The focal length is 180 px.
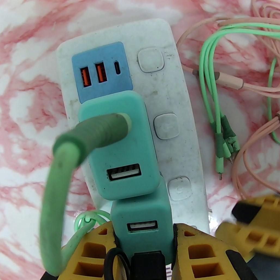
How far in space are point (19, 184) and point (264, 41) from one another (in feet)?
0.90

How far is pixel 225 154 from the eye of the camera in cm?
13.7

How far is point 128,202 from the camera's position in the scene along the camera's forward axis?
73mm

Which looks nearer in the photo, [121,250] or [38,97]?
[121,250]

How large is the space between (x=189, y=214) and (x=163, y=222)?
0.06 metres

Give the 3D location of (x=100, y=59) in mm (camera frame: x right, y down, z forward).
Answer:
(-24, -48, 102)

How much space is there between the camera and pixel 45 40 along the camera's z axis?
127mm

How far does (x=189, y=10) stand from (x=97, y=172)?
5.90 inches

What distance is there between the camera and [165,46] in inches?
4.04

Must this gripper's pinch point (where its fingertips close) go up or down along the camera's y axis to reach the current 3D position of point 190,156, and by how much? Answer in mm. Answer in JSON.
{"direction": "up", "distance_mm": 35}

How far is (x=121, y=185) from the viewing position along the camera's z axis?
0.231ft

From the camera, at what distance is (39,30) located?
0.12 meters

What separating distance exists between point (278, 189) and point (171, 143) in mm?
146

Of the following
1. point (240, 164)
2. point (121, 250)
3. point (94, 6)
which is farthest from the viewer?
point (240, 164)

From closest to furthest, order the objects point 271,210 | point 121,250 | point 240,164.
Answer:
point 121,250, point 271,210, point 240,164

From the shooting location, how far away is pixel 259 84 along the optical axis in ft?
0.45

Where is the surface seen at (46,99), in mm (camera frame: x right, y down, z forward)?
(-78, -33, 135)

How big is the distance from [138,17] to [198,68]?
65 mm

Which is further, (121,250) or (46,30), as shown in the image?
(46,30)

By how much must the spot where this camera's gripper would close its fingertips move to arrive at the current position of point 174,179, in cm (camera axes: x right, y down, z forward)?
(2.3, -2.1, 2.4)

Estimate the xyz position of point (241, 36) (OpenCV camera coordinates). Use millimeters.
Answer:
(93, -96, 129)

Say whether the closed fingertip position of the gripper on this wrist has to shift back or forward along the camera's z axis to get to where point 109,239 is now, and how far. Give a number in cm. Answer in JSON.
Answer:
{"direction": "back", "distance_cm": 1.9}

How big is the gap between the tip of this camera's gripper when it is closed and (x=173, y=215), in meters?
0.04

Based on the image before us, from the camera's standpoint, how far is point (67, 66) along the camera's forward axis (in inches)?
4.07

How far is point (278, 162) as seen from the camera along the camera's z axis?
0.486 feet

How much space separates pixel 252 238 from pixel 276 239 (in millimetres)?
18

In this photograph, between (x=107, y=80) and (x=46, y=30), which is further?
(x=46, y=30)
